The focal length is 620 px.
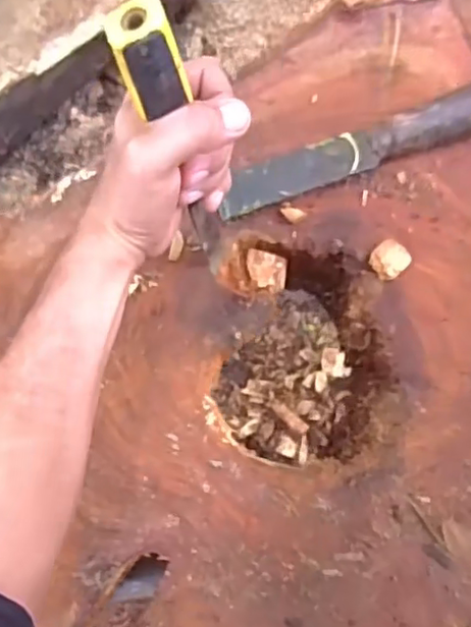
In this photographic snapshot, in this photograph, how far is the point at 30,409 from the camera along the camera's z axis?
0.351 m

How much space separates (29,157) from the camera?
159.9 cm

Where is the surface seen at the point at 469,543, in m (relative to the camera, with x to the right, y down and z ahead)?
(0.179, 0.181, 0.477)

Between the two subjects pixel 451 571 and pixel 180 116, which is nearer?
pixel 180 116

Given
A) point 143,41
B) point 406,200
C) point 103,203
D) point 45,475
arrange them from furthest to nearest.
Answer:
point 406,200 → point 103,203 → point 45,475 → point 143,41

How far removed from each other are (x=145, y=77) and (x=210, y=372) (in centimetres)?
25.6

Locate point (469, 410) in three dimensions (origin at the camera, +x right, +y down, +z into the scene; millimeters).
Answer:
(185, 82, 512)

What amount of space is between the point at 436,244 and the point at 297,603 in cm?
31.4

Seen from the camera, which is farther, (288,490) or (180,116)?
(288,490)

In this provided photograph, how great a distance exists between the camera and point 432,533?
0.480 metres

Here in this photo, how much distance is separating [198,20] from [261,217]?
125.3 cm

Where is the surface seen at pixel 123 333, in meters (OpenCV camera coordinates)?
(-0.099, 0.020, 0.532)

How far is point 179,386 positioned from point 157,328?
0.054 m

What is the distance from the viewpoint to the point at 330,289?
1.942 feet

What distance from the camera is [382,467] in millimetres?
496

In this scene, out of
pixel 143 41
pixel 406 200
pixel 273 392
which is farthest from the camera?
pixel 273 392

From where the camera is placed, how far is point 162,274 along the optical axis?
0.544 metres

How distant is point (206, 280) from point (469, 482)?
269mm

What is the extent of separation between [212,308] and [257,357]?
91.7 cm

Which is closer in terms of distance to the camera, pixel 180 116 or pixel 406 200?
pixel 180 116

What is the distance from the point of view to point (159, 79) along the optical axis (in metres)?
0.332

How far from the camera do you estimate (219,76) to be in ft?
1.283

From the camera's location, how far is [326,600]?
468 millimetres
